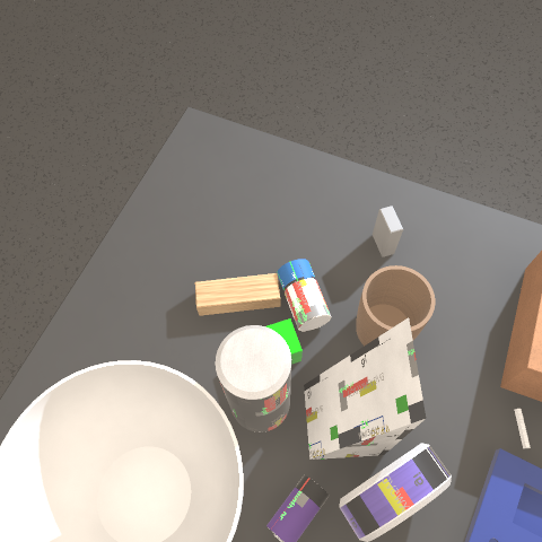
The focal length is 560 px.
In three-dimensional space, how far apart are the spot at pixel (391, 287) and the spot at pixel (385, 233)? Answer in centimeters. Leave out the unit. 5.6
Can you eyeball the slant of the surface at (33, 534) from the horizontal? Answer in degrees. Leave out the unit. 63
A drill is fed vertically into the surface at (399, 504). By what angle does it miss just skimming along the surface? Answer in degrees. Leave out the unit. 76
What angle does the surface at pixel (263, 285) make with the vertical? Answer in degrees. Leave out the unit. 90
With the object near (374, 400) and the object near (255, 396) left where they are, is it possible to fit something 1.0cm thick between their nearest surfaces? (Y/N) Y
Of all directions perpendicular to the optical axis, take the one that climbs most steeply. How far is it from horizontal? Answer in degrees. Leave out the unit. 26
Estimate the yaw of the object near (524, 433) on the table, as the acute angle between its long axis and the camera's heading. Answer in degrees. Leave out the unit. 0
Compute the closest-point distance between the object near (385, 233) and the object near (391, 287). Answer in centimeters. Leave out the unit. 4.6
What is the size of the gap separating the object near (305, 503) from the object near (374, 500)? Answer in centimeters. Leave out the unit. 1.3
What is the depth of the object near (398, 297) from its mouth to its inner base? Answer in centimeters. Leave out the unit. 7.2
